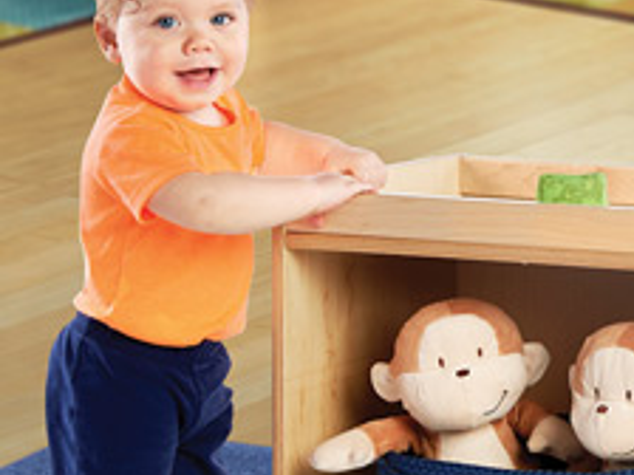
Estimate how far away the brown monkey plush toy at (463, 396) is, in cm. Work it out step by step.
Endpoints: (311, 458), (582, 452)
Real size ≈ 26.1 cm
Apparent size = √((582 − 311)² + (458 − 452)²) = 271 px
Focal length ≈ 4390 px
Depth = focal length × real size ÷ apparent size = 4390 × 26.1 ÷ 271 = 422.8 cm
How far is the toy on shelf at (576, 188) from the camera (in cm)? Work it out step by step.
Endpoints: (536, 188), (607, 188)
Real size ≈ 7.0 cm
Apparent size = 607 − 536 = 71 px
Depth = focal length × real size ÷ apparent size = 4390 × 7.0 ÷ 71 = 432.8 cm
